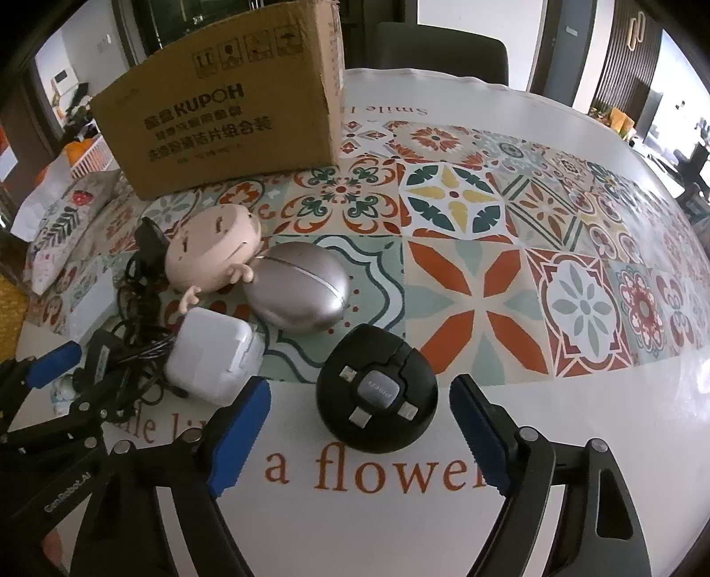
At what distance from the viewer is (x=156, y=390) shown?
13.5 cm

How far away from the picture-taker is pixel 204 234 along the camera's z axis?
14.4cm

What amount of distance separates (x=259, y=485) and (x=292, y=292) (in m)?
0.103

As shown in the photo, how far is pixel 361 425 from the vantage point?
4.08 inches

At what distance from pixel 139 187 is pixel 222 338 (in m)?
0.246

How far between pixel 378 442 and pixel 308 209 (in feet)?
0.540

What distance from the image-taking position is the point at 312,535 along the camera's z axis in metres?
0.099

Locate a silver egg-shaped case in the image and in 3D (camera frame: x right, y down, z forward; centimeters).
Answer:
(302,289), at (-2.8, -0.8, 13.2)

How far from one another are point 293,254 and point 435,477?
13.5 cm

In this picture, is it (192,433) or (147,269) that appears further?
(147,269)

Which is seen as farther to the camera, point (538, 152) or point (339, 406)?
point (538, 152)

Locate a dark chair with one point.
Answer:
(439, 49)

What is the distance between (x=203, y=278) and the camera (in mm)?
135

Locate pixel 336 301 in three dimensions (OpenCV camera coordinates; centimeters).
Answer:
(-1.1, -0.2, 13.3)

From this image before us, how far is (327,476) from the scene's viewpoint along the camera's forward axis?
0.115m

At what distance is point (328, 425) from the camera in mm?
110

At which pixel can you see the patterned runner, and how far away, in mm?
(487, 248), 172 mm

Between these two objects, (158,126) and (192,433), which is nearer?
(192,433)

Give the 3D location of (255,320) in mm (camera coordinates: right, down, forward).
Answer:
(-62, 9, 156)

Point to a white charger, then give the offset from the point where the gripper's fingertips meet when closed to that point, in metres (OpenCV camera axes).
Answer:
(212, 359), offset (-0.071, -0.011, -0.014)

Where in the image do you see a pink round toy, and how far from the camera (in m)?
(212, 254), 0.134 m

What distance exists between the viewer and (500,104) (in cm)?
31.5

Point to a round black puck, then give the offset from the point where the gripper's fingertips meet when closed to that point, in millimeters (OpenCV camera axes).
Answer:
[376,394], offset (6, 0, -22)
